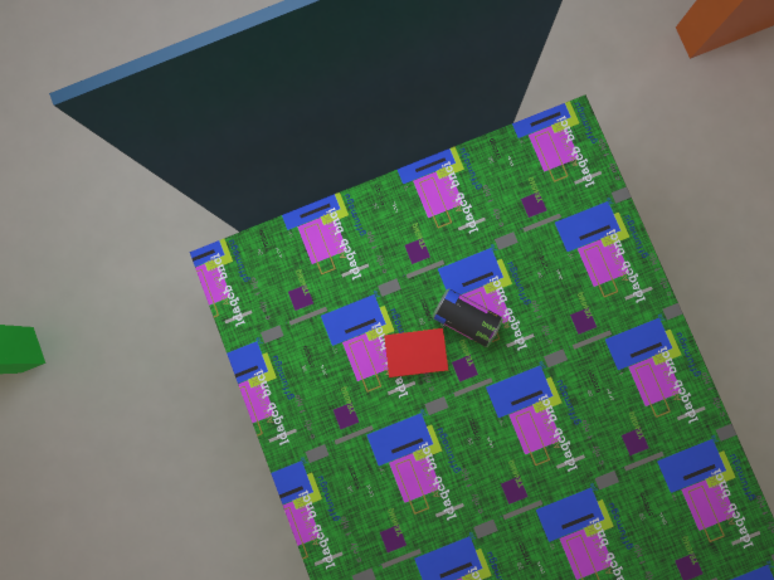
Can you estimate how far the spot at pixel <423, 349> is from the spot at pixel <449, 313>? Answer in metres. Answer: 0.094 m
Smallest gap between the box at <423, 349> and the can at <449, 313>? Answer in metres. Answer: 0.009 m
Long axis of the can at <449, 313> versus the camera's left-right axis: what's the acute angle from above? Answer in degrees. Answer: 29 degrees
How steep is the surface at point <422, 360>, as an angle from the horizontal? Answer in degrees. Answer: 0 degrees
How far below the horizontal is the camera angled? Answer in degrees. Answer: 83 degrees
